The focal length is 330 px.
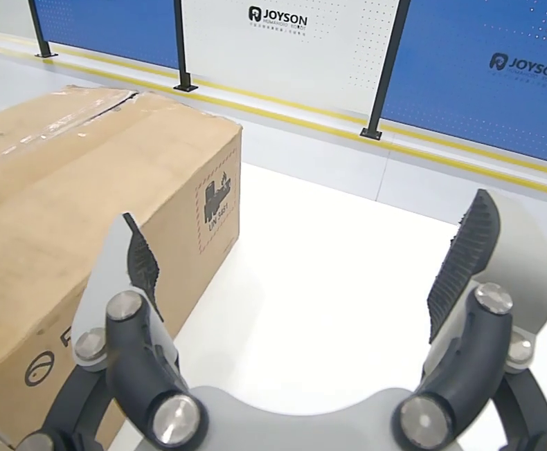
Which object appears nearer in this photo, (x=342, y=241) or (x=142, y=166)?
(x=142, y=166)

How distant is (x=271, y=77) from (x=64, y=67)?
161.1 cm

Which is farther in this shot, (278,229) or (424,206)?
(424,206)

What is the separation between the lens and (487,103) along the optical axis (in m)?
1.800

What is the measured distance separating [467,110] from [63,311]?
2.224 m

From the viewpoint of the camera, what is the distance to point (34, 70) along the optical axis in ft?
8.162

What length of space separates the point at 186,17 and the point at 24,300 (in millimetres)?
2559

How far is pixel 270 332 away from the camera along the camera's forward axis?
381 millimetres

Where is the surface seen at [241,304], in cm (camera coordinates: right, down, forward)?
(-3.6, 9.4, 40.5)

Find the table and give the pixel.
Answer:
[329, 243]

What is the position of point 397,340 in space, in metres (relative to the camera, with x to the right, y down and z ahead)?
(0.136, 0.133, 0.379)

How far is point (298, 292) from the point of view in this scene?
42.0 centimetres

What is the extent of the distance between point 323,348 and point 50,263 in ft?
0.861

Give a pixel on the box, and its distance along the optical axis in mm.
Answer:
(40, 203), 255 mm

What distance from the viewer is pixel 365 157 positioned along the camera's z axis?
6.285 ft

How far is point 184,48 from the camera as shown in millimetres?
2408

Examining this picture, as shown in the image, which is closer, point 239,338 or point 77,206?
point 77,206

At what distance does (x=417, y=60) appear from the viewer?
183.2 cm

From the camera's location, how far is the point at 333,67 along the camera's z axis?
6.839ft
